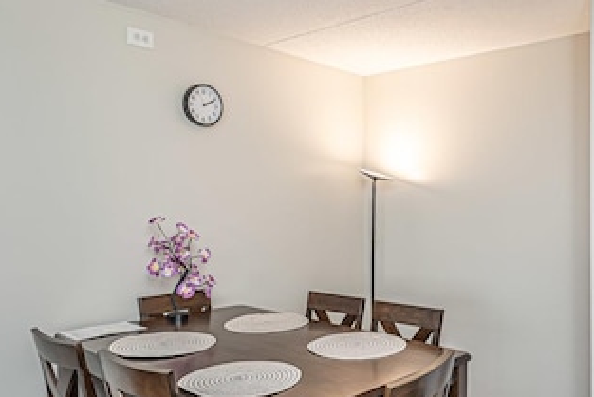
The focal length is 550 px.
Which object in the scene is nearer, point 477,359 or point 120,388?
point 120,388

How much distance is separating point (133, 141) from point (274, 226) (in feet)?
3.05

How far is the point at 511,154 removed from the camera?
308 cm

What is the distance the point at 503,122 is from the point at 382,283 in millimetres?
1397

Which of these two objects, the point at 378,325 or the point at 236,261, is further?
the point at 236,261

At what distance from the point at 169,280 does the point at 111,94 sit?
92 centimetres

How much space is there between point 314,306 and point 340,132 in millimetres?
1416

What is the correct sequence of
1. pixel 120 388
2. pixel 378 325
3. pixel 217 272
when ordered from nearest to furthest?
pixel 120 388 < pixel 378 325 < pixel 217 272

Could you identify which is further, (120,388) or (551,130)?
(551,130)

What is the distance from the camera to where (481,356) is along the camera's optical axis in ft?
10.6

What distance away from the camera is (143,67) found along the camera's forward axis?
282 cm

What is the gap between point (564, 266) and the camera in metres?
2.82

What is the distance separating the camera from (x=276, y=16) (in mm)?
2763

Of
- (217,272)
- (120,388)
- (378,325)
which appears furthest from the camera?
(217,272)

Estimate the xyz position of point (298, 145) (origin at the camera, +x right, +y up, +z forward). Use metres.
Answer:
(0.04, 0.33, 3.46)

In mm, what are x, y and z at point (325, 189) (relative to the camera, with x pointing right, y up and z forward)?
(208, 60, 3599)

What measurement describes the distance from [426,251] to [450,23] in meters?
1.47

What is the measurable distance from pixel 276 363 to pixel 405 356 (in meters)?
0.45

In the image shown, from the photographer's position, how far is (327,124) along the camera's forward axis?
364 centimetres

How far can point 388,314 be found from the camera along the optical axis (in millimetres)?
2343

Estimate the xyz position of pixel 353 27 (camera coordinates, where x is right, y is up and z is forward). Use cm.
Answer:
(31, 89, 288)

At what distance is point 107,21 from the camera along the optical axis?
107 inches

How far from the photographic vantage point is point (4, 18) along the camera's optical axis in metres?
2.45
